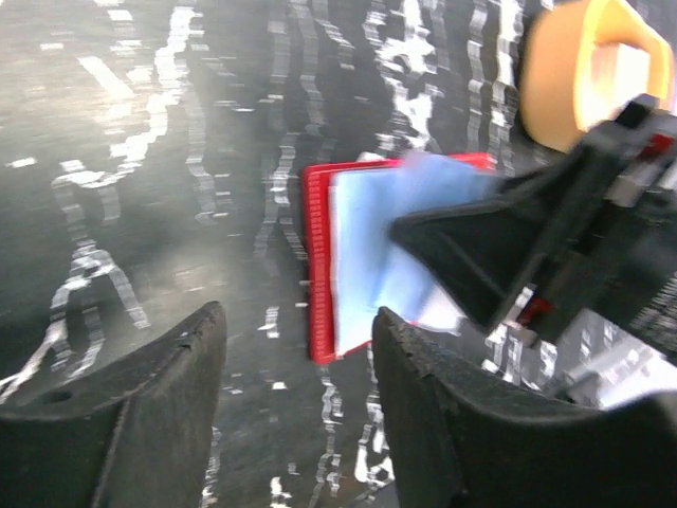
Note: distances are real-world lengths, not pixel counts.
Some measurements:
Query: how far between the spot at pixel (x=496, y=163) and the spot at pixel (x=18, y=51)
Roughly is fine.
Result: 30 cm.
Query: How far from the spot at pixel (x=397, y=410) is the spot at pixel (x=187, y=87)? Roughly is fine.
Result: 15 cm.
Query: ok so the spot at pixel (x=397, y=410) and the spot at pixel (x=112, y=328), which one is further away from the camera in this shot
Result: The spot at pixel (x=112, y=328).
